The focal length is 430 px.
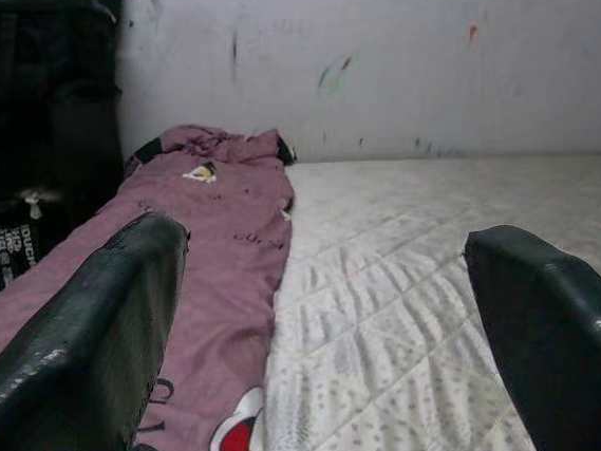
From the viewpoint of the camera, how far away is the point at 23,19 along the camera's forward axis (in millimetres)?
907

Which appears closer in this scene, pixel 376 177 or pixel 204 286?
pixel 204 286

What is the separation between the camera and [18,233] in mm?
1121

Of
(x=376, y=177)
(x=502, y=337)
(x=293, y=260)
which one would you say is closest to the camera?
(x=502, y=337)

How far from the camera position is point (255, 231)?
31.01 inches

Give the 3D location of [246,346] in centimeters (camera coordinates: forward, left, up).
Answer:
(46.1, 5.7, -13.0)

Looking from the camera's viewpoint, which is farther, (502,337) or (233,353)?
(233,353)

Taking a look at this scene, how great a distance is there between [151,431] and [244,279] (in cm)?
27.6

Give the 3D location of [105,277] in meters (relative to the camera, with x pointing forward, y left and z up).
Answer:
(0.067, 0.031, -0.008)

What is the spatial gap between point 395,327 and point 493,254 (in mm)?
468

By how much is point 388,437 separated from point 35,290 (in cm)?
52.6

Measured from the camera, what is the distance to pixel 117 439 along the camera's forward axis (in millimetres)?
68

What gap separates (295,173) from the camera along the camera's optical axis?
1.278m

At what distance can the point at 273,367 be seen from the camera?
477mm

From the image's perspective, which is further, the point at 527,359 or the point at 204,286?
the point at 204,286

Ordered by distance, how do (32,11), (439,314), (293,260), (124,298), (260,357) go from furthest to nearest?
(32,11) → (293,260) → (439,314) → (260,357) → (124,298)

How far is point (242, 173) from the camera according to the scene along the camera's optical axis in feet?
3.694

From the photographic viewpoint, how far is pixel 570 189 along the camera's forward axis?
3.464ft

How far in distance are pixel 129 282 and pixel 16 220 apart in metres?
1.263

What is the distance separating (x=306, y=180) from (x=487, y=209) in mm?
483

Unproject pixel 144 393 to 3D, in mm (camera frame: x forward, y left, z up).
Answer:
(79, 29, -31)

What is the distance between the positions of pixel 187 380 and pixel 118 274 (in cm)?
38.4

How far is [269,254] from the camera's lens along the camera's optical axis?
2.354 ft
